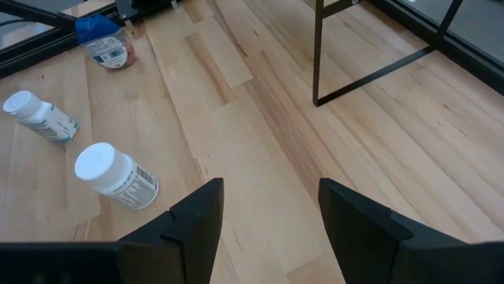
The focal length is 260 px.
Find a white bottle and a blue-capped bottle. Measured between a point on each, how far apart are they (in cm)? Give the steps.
White bottle: pixel (37, 114), depth ≈ 36.1 cm
Blue-capped bottle: pixel (102, 36), depth ≈ 42.2 cm
Difference in the image plane ≈ 14.8 cm
Depth difference = 42.2 − 36.1 = 6.1 cm
Straight-line distance = √(difference in the image plane² + depth difference²) = √(14.8² + 6.1²) = 16.0 cm
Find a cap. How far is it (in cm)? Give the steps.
Position in the image: (102, 169)
Edges: (81, 152), (123, 180)
Span in pixels = √((123 − 81)² + (180 − 152)²) = 50 px
Actual span ≈ 5.2 cm
Depth = focal length × actual span ÷ span in pixels = 260 × 5.2 ÷ 50 = 27.0 cm
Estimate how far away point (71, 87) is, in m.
0.482
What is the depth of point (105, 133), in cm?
40.6
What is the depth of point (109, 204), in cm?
34.0
